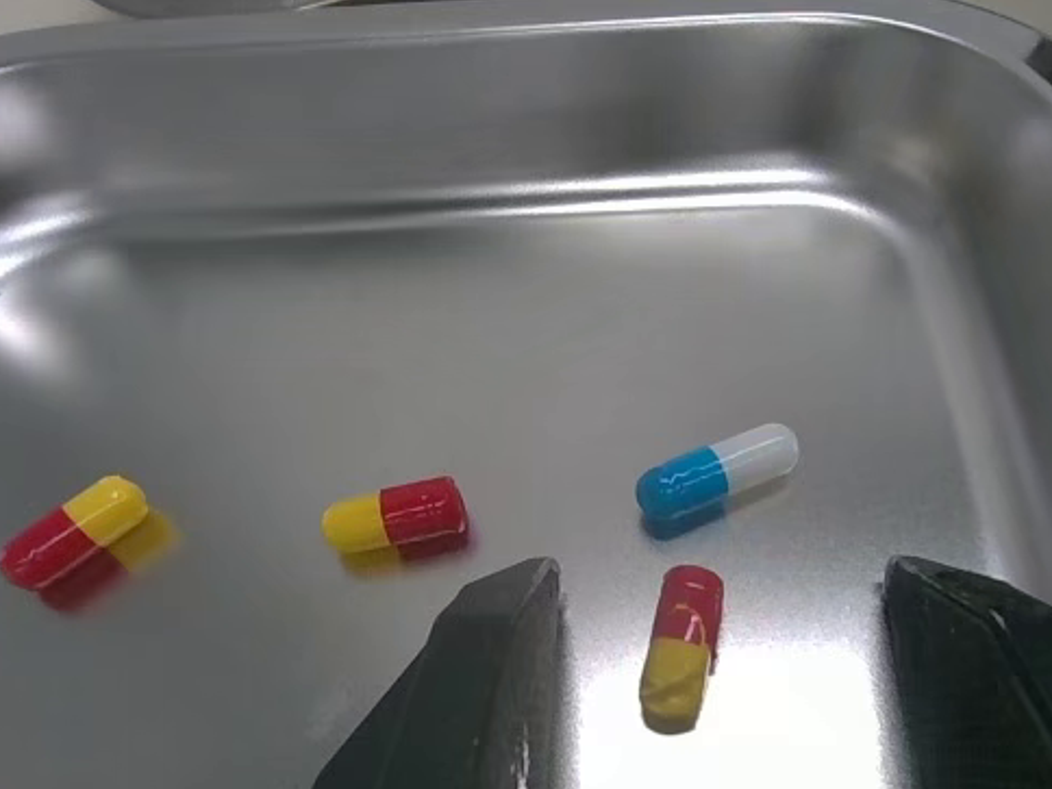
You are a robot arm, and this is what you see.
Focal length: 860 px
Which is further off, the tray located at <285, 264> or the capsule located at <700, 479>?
the tray
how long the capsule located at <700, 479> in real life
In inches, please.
approx. 0.9 in
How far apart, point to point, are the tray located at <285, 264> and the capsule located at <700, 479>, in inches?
approx. 3.5 in
